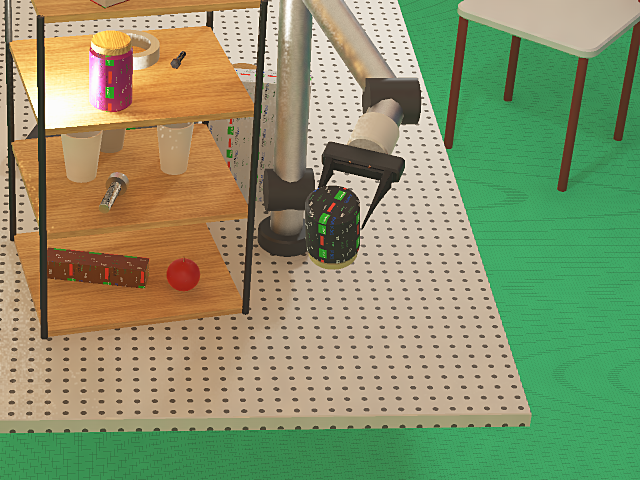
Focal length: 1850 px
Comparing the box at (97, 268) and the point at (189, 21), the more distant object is the point at (189, 21).
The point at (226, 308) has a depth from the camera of three hundred twenty-nine centimetres.
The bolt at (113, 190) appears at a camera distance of three hundred seventeen centimetres.
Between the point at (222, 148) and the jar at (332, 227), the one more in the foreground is the jar at (332, 227).
